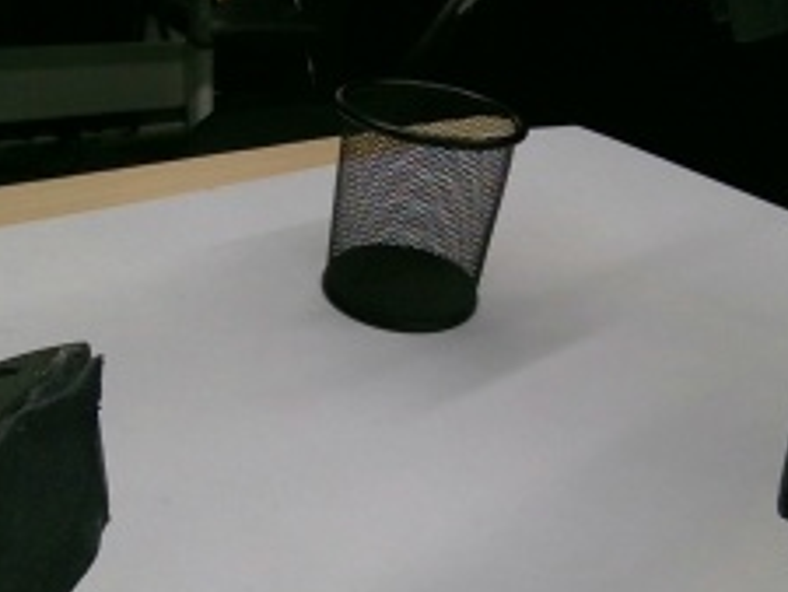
Q1. width of the cup in metres? Number only.
A1. 0.08

Q2. How long do you think the cup is in metres? Number only.
A2. 0.13

